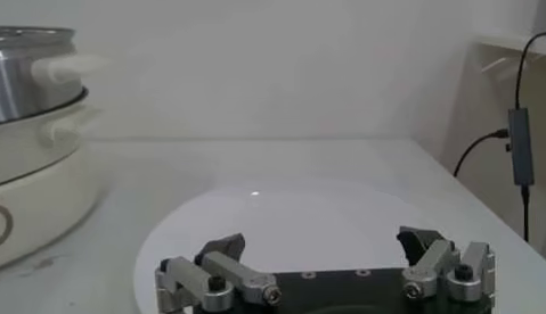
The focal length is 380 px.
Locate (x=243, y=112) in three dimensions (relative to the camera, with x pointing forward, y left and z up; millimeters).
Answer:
(768, 58, 91)

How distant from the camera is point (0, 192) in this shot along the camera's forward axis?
14.98 inches

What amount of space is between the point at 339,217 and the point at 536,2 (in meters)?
0.618

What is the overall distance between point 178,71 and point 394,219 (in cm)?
49.0

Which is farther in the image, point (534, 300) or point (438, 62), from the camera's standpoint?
point (438, 62)

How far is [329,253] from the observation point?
0.410 metres

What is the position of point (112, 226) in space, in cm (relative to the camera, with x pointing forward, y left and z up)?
(47.4, 19.5, -8.5)

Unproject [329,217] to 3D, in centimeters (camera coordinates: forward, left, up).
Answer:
(48.0, -7.4, -7.8)

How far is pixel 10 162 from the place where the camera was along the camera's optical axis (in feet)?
1.264

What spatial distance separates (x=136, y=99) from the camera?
0.749 m

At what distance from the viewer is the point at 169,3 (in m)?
0.680

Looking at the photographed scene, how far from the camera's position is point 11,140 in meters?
0.380

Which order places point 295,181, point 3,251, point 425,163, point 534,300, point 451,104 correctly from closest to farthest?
point 534,300 < point 3,251 < point 295,181 < point 425,163 < point 451,104

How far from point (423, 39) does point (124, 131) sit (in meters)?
0.623

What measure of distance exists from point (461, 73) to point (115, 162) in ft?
2.269

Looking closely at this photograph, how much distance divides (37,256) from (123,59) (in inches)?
16.37

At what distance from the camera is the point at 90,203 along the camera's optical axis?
1.629 ft

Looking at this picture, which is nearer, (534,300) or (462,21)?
(534,300)

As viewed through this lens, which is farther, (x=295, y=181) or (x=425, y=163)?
(x=425, y=163)

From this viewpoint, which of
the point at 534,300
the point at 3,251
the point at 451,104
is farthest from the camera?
the point at 451,104

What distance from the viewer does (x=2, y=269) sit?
1.319ft

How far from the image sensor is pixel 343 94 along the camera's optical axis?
0.760m

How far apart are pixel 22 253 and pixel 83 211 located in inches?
3.34
